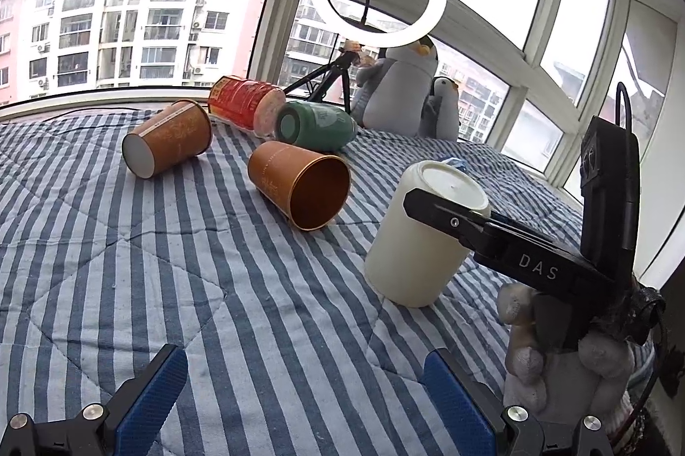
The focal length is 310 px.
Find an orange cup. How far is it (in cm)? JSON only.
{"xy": [309, 184], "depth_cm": 29.8}
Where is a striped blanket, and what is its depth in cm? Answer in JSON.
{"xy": [55, 269], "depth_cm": 17.0}
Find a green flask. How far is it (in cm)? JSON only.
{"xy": [311, 126], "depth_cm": 39.2}
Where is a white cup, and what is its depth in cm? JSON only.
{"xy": [413, 260], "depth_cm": 21.0}
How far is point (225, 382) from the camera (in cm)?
15.4
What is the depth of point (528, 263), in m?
0.117
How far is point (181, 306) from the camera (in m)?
0.185
